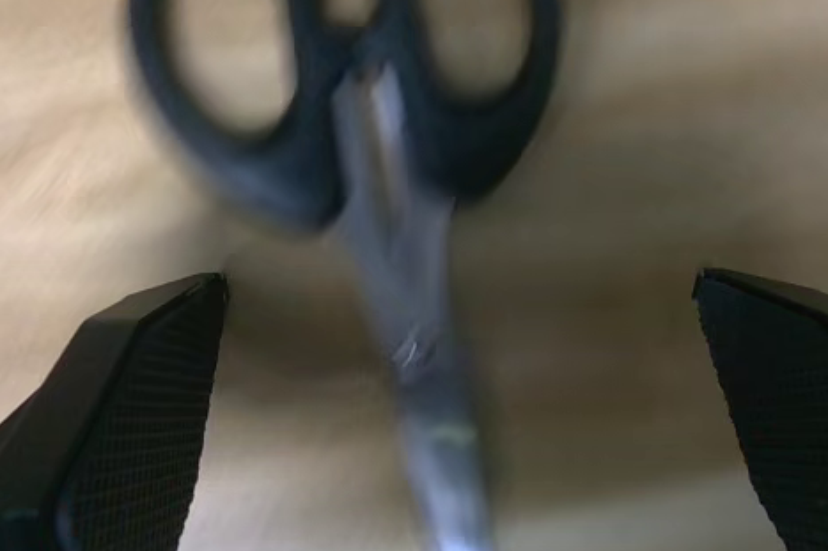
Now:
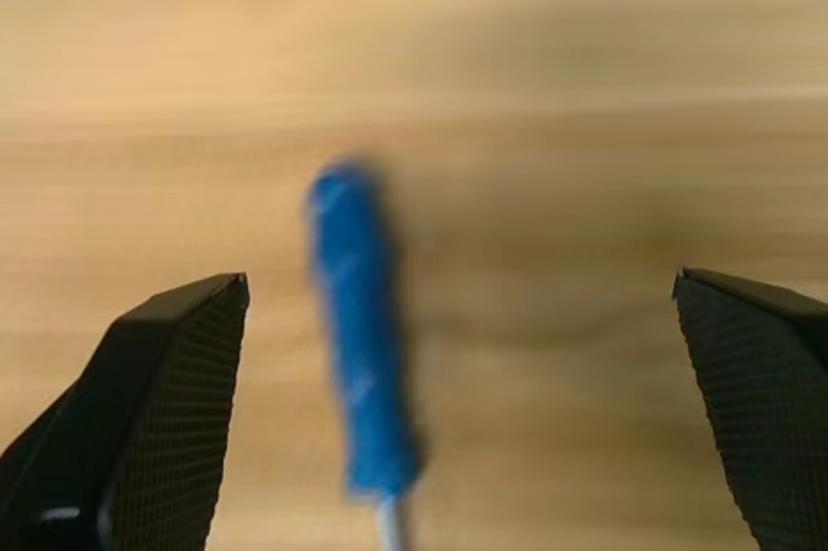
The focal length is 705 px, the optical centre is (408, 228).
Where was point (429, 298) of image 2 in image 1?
out of view
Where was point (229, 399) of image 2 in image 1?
on the gripper
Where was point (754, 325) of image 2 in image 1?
on the gripper
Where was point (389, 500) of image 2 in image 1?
out of view
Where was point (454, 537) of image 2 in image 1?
out of view
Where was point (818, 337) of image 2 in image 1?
on the gripper
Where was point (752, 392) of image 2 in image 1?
on the gripper
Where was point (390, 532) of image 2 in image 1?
out of view
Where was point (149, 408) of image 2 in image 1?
on the gripper
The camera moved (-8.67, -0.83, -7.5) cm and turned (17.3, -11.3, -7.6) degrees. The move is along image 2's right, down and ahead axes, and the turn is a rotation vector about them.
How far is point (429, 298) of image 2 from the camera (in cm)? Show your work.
Match in image 1: out of view, so can't triangulate
Depth by eye ≈ 19.4 cm
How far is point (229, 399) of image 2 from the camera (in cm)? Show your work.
Match in image 1: it moves with the camera, so can't triangulate
Depth by eye ≈ 9.3 cm
